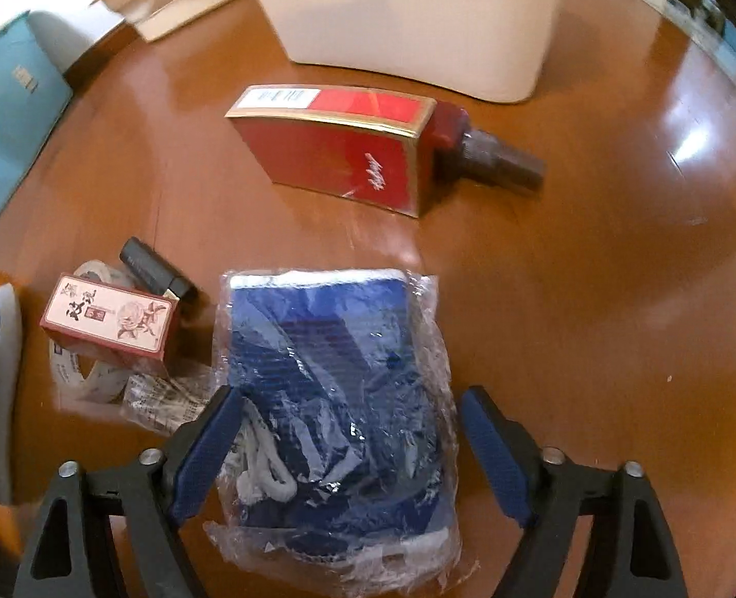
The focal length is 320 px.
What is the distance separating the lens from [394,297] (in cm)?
12.3

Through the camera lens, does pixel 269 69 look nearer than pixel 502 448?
No

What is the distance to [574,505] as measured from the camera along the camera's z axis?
0.050 metres

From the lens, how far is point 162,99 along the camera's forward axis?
0.800 ft

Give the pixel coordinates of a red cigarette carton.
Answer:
[354,155]

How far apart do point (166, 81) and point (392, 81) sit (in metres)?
0.292

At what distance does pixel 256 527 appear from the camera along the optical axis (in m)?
0.094

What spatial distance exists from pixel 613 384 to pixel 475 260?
94mm

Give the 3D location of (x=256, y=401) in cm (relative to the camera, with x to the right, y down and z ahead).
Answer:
(-4.2, 3.8, 11.0)

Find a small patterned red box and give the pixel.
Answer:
(112, 319)

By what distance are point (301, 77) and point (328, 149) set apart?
14.2 cm

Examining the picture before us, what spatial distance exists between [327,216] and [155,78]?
0.374m

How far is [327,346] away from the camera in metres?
0.117

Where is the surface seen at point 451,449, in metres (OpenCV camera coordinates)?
(0.032, 0.056, 0.106)

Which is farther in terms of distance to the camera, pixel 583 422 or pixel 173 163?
pixel 173 163

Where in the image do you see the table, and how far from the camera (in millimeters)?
[585, 314], 127 millimeters

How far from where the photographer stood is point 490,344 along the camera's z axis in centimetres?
13.2

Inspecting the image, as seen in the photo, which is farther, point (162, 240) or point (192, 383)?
point (162, 240)

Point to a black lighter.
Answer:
(153,268)

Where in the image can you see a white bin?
(416, 16)

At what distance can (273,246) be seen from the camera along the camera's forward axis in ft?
0.531

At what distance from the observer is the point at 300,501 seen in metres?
0.098
